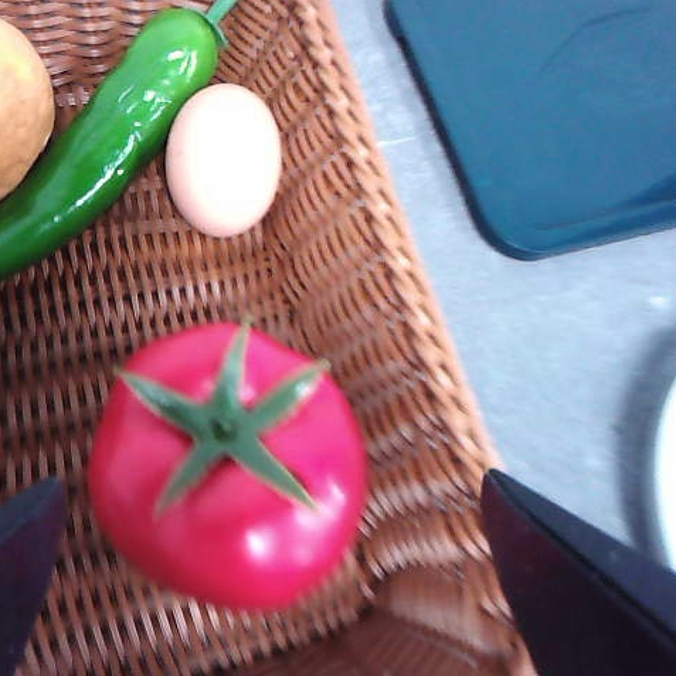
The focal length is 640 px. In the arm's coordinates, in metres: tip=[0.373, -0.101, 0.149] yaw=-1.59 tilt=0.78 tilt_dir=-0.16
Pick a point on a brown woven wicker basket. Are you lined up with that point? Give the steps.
Brown woven wicker basket: pixel (379, 299)
Where the gripper would land if lowered vertically: (256, 523)
Error right in the picture ≈ 0.043 m
Error up in the picture ≈ 0.077 m
Picture right, in the arm's axes = (cos(yaw), sin(yaw)) = (cos(-1.59), sin(-1.59)) = (-0.019, -1.000)
Picture up, in the arm's axes = (-sin(yaw), cos(yaw)) = (1.000, -0.019)
Move = error right × picture right + error up × picture up = 0.043 × (-0.019, -1.000) + 0.077 × (1.000, -0.019) = (0.076, -0.044) m
Goal = tip + move = (0.373, -0.101) + (0.076, -0.044) = (0.449, -0.145) m
Length of the move = √(0.076² + (-0.044)²) = 0.088 m
Lined up (within 0.02 m)? 0.088 ≥ 0.02, so no
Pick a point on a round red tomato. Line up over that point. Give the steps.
Round red tomato: pixel (226, 471)
Where the gripper would land if lowered vertically: (256, 523)
Error right in the picture ≈ -0.008 m
Error up in the picture ≈ 0.013 m
Picture right, in the arm's axes = (cos(yaw), sin(yaw)) = (cos(-1.59), sin(-1.59)) = (-0.019, -1.000)
Picture up, in the arm's axes = (-sin(yaw), cos(yaw)) = (1.000, -0.019)
Move = error right × picture right + error up × picture up = -0.008 × (-0.019, -1.000) + 0.013 × (1.000, -0.019) = (0.013, 0.008) m
Goal = tip + move = (0.373, -0.101) + (0.013, 0.008) = (0.386, -0.093) m
Length of the move = √(0.013² + 0.008²) = 0.015 m
Already lined up (within 0.02 m)? 0.015 < 0.02, so yes
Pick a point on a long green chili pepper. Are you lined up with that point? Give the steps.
Long green chili pepper: pixel (60, 172)
Where the gripper would land if lowered vertically: (256, 523)
Error right in the picture ≈ -0.069 m
Error up in the picture ≈ 0.127 m
Picture right, in the arm's axes = (cos(yaw), sin(yaw)) = (cos(-1.59), sin(-1.59)) = (-0.019, -1.000)
Picture up, in the arm's axes = (-sin(yaw), cos(yaw)) = (1.000, -0.019)
Move = error right × picture right + error up × picture up = -0.069 × (-0.019, -1.000) + 0.127 × (1.000, -0.019) = (0.128, 0.067) m
Goal = tip + move = (0.373, -0.101) + (0.128, 0.067) = (0.501, -0.034) m
Length of the move = √(0.128² + 0.067²) = 0.144 m
Lined up (within 0.02 m)? 0.144 ≥ 0.02, so no
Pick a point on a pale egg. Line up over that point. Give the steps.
Pale egg: pixel (224, 158)
Where the gripper would land if lowered vertically: (256, 523)
Error right in the picture ≈ -0.010 m
Error up in the picture ≈ 0.130 m
Picture right, in the arm's axes = (cos(yaw), sin(yaw)) = (cos(-1.59), sin(-1.59)) = (-0.019, -1.000)
Picture up, in the arm's axes = (-sin(yaw), cos(yaw)) = (1.000, -0.019)
Move = error right × picture right + error up × picture up = -0.010 × (-0.019, -1.000) + 0.130 × (1.000, -0.019) = (0.130, 0.008) m
Goal = tip + move = (0.373, -0.101) + (0.130, 0.008) = (0.503, -0.093) m
Length of the move = √(0.130² + 0.008²) = 0.130 m
Already lined up (within 0.02 m)? 0.130 ≥ 0.02, so no
